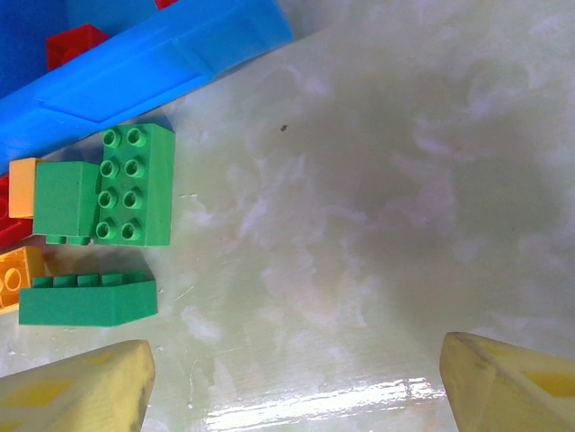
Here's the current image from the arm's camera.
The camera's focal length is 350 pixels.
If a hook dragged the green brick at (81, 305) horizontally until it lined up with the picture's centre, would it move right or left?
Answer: right
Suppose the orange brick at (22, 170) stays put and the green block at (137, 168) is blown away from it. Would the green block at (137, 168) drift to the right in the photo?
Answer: yes
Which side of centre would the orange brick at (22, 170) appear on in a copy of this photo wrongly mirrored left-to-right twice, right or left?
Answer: left
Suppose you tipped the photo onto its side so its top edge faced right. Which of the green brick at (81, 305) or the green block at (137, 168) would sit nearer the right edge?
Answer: the green block
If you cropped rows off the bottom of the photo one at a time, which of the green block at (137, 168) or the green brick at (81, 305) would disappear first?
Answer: the green brick
